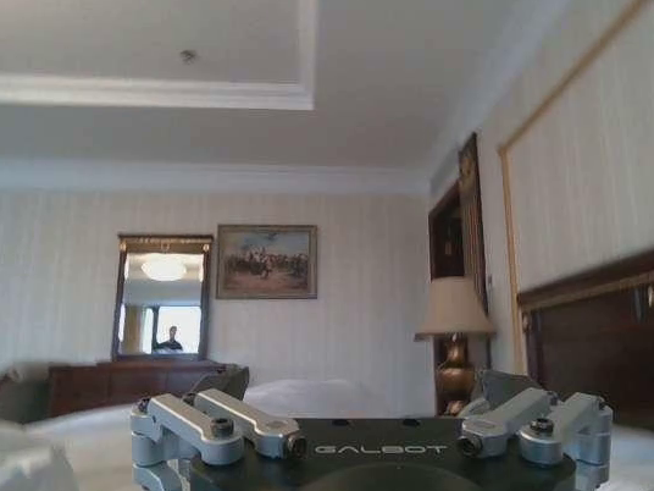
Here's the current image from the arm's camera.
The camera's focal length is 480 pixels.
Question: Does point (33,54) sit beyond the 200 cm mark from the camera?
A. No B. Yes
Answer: B

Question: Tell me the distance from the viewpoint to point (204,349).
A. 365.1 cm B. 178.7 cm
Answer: A

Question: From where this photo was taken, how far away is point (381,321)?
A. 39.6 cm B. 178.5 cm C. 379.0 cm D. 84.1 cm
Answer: C

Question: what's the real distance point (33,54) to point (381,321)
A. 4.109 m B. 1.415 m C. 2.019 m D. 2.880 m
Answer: D

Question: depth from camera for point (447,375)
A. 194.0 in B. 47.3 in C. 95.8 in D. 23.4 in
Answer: C

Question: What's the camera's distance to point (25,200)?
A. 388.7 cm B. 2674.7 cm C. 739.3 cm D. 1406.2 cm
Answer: A

